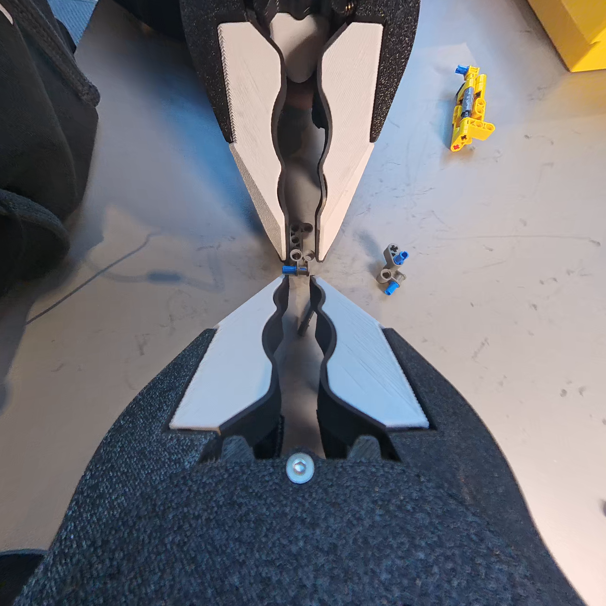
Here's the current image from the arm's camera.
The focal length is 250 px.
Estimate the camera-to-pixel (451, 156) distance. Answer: 7.8 inches.
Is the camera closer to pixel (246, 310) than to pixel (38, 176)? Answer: Yes.
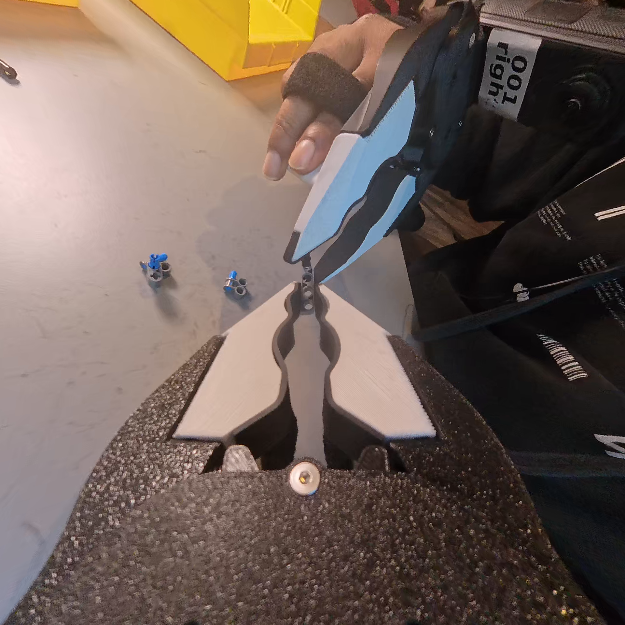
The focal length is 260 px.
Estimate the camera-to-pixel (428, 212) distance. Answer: 68.5 inches.
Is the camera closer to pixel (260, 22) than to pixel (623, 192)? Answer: No.
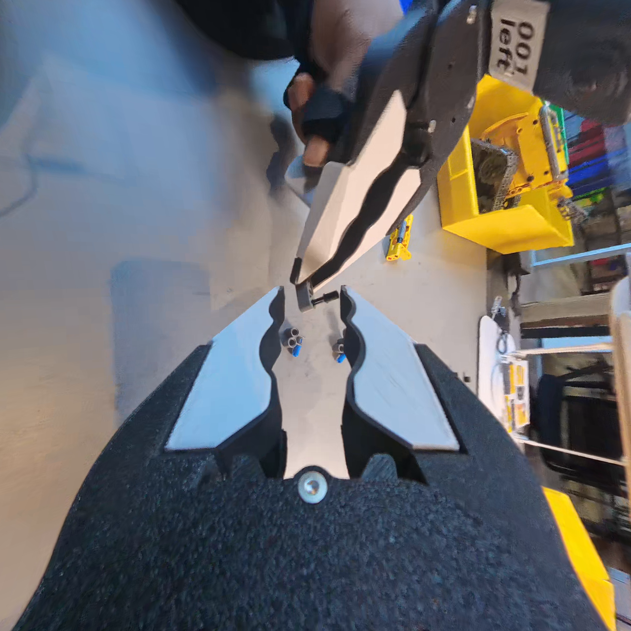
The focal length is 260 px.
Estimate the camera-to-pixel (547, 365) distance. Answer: 125.3 inches.
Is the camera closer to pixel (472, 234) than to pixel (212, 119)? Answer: No.
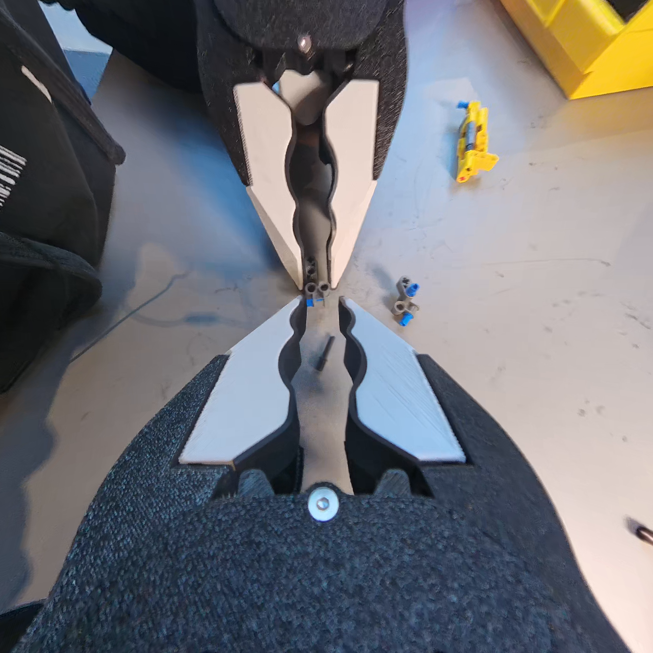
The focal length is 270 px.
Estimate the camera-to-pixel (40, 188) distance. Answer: 5.7 inches.
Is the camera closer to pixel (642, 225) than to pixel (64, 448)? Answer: No.
